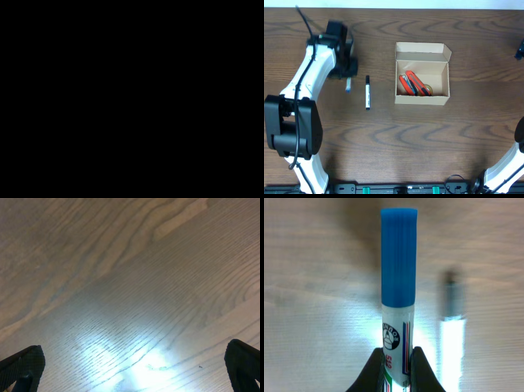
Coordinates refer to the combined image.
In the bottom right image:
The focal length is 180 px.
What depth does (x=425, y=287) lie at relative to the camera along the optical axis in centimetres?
17.8

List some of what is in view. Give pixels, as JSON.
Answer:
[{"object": "blue cap", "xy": [399, 252]}]

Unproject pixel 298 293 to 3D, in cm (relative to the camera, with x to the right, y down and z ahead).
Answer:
(-9.4, -0.1, 17.2)

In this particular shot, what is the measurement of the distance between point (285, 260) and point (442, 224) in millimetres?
149

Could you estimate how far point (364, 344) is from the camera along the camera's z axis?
0.191 m

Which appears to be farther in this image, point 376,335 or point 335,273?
point 376,335

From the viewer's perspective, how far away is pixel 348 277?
0.559ft

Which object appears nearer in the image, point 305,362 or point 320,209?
point 320,209

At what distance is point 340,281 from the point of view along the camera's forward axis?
0.560 ft

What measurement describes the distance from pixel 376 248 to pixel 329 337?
10.6 cm

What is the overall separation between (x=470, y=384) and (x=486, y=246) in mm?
166

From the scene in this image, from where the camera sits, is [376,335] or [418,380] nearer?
[418,380]

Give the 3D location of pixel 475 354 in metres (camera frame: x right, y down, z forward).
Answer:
(0.094, 0.070, 0.204)

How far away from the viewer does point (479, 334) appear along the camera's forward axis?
19.7cm

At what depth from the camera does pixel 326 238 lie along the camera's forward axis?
0.159 metres

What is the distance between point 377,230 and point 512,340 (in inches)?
7.56

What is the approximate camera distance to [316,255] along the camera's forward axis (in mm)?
163

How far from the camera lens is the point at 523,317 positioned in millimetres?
194
